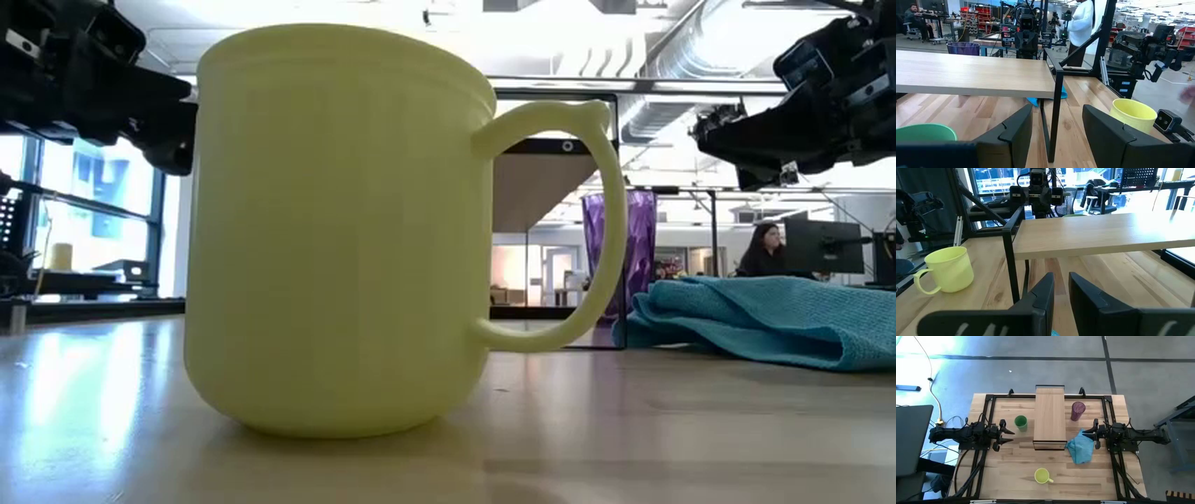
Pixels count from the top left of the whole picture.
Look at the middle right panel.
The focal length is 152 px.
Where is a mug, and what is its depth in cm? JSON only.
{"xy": [947, 269], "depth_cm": 33.0}
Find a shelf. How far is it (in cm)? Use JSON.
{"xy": [1101, 233], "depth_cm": 25.6}
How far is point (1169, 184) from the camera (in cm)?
231.8
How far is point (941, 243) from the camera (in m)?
0.769
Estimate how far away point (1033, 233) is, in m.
0.276
